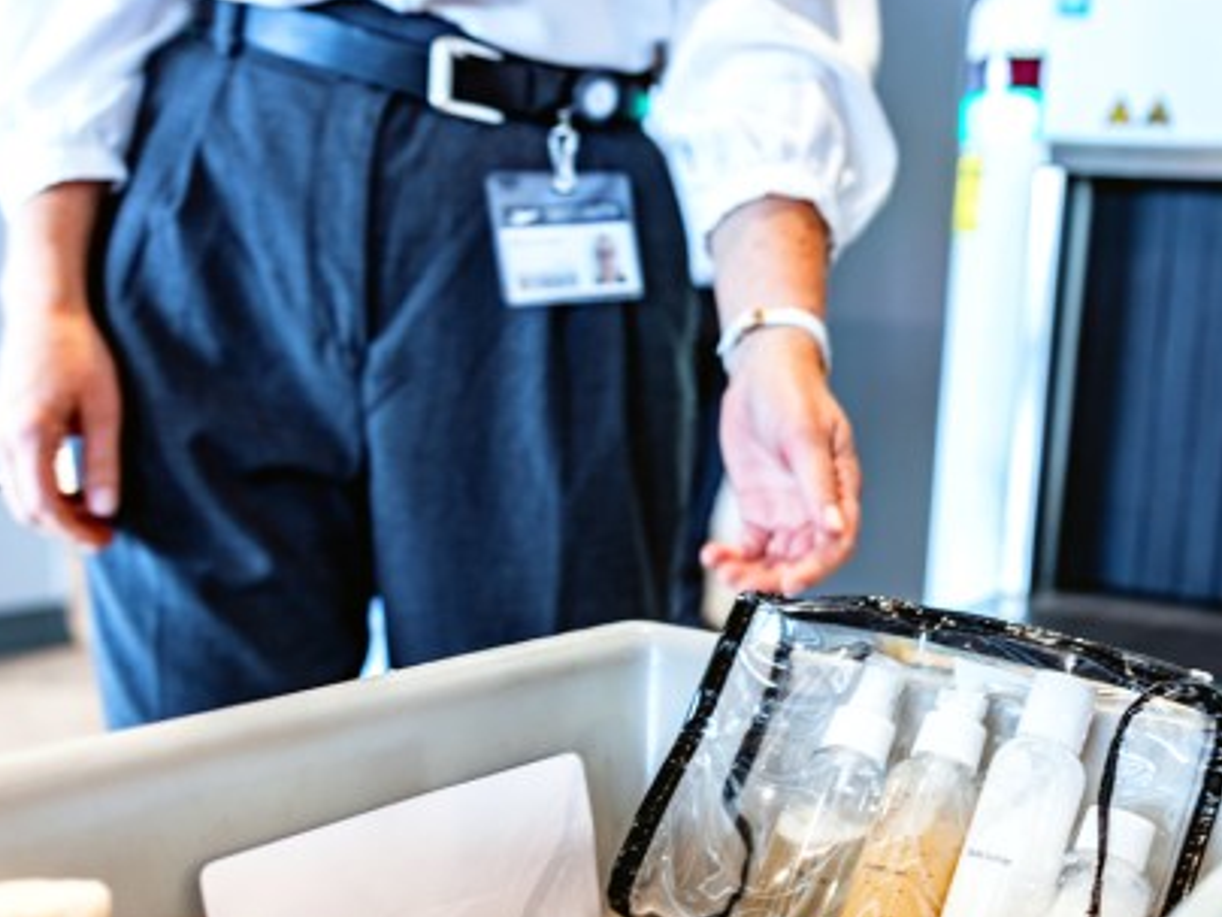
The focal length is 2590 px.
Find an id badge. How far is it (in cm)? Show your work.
Pixel: (564, 237)
Edge pixels: (488, 213), (639, 264)
Size in pixels = √((639 - 488)² + (264 - 213)²) = 159 px
Actual size ≈ 9.3 cm
Depth = focal length × actual size / size in pixels = 2590 × 9.3 / 159 = 151.5 cm
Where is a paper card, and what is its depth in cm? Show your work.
Pixel: (434, 876)
Edge pixels: (204, 900), (594, 857)
Size in pixels = √((594 - 204)² + (900 - 857)²) = 392 px
Actual size ≈ 16.3 cm
Depth = focal length × actual size / size in pixels = 2590 × 16.3 / 392 = 107.7 cm
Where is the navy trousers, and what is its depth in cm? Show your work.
Pixel: (370, 391)
Edge pixels: (249, 59), (455, 652)
Size in pixels = √((455 - 249)² + (652 - 59)²) = 628 px
Actual size ≈ 36.6 cm
Depth = focal length × actual size / size in pixels = 2590 × 36.6 / 628 = 150.9 cm
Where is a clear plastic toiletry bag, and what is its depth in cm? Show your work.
Pixel: (924, 815)
Edge pixels: (627, 839), (1220, 797)
Size in pixels = √((1220 - 627)² + (839 - 797)²) = 594 px
Actual size ≈ 24.5 cm
Depth = focal length × actual size / size in pixels = 2590 × 24.5 / 594 = 106.8 cm
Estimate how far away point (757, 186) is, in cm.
146.7
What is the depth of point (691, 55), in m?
1.500
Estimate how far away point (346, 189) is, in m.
1.463
